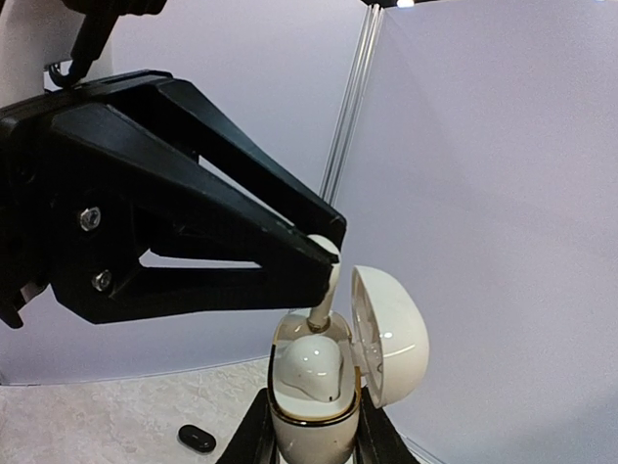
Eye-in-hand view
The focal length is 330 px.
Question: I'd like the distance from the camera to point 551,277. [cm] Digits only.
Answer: 44.0

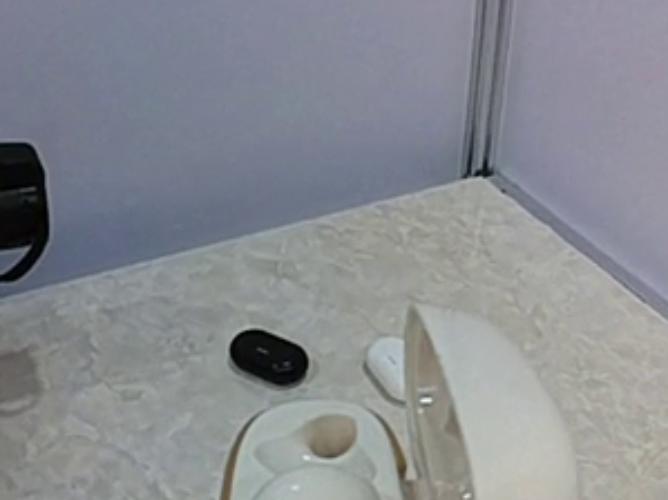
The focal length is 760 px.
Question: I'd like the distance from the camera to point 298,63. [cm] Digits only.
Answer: 76.8

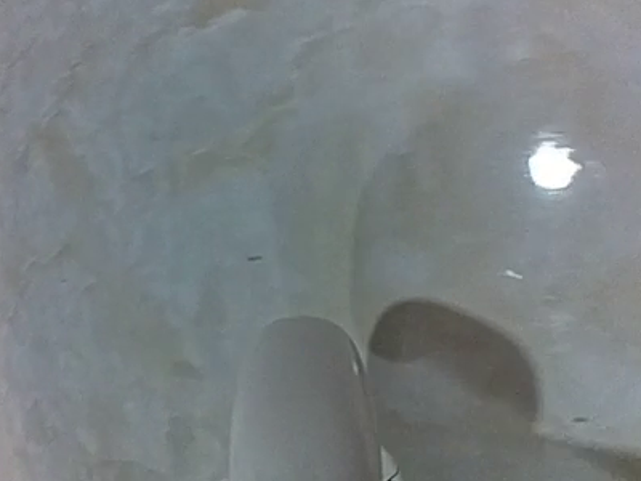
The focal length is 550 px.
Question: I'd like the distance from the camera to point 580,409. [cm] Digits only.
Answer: 11.2

